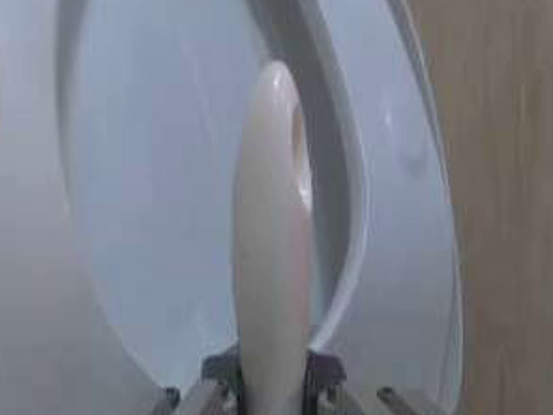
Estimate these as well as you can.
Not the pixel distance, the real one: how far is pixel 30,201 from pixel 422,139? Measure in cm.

28 centimetres

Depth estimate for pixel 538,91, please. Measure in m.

0.73 metres

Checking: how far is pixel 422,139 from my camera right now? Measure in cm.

45 centimetres

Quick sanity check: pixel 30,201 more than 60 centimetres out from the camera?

no

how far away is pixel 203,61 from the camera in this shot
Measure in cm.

43 centimetres

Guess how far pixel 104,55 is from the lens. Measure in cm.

39 centimetres

